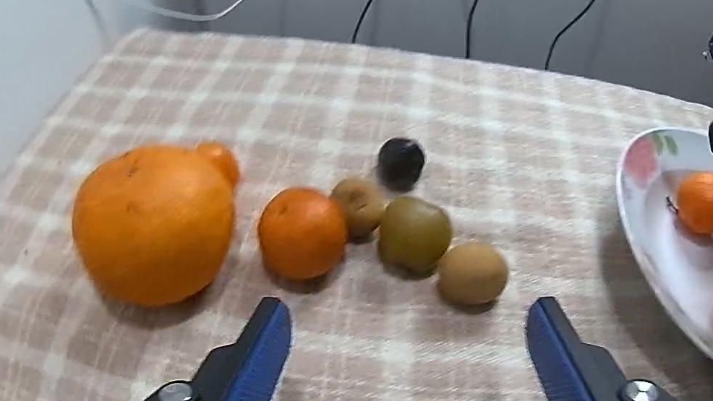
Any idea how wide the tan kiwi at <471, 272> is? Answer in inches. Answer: About 1.2in
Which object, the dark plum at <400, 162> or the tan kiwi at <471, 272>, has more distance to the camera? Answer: The dark plum
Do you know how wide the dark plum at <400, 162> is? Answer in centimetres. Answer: About 2.5cm
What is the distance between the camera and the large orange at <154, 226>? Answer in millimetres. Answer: About 142mm
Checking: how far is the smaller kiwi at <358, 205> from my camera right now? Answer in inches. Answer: About 7.9in
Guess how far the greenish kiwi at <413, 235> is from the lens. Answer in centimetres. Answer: About 19.0cm
